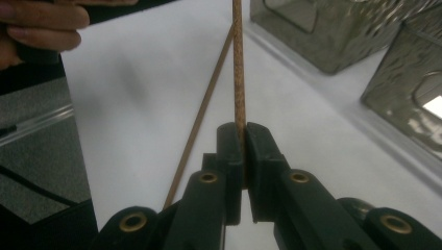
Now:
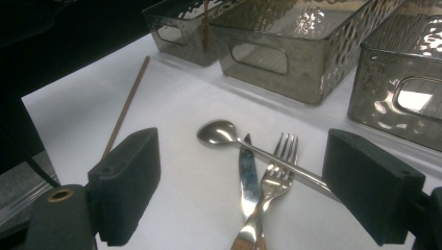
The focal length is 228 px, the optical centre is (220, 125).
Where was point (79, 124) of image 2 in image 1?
[134, 114]
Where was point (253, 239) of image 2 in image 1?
out of view
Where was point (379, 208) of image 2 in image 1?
on the gripper
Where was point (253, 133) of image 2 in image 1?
out of view
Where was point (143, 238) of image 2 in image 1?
out of view
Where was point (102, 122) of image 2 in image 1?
[168, 123]
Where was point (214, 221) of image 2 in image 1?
out of view
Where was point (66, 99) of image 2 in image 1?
[116, 59]
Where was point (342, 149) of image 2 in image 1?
on the gripper
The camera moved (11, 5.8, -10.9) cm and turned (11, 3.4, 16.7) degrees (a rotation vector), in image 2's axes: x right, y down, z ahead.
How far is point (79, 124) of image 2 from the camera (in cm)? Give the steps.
In image 1: (134, 114)
Lens distortion: small
Corrected for the turn = (134, 114) rotated by (-11, -3.4, -16.7) degrees = (123, 186)
Parallax in y = 186 − 124 = 62 px
Pixels from centre = 186 − 125 = 61 px
Depth = (focal length × move down − pixels from centre × move ahead) ÷ parallax = (228 × 5.8 − 61 × (-10.9)) ÷ 62 = (1322.4 − (-664.9)) ÷ 62 = 1987.3 ÷ 62 = 32.1 cm
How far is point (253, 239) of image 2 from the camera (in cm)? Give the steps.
In image 1: out of view, so can't triangulate
Depth by eye ≈ 14.9 cm
